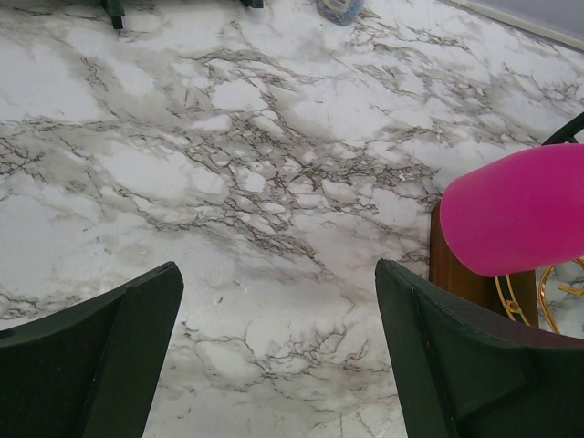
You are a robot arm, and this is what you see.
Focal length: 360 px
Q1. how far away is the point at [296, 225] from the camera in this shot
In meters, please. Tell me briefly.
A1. 0.354 metres, roughly.

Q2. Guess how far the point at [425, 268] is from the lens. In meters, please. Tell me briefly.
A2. Around 0.383 metres.

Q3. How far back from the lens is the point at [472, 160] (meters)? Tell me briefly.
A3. Around 0.450 metres.

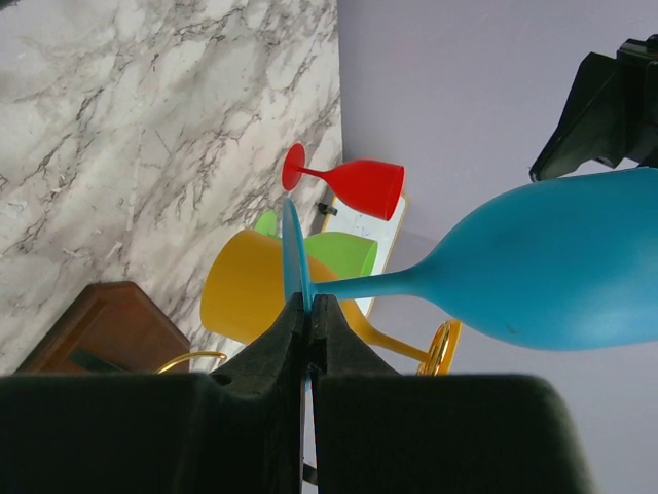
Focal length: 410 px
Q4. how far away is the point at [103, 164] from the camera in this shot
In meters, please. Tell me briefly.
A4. 0.305 metres, roughly.

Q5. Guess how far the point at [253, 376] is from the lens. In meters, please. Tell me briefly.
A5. Around 0.075 metres.

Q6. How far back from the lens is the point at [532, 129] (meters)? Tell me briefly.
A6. Around 0.679 metres.

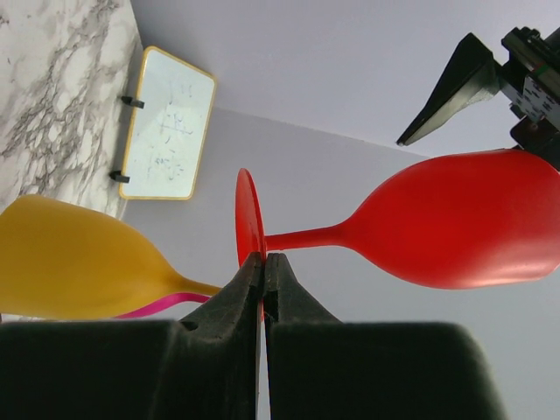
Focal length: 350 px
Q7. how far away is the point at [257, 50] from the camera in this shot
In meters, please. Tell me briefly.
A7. 0.703 metres, roughly.

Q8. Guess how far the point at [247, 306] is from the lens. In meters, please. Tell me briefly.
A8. Around 0.086 metres.

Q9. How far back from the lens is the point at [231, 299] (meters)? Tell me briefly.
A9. Around 0.089 metres.

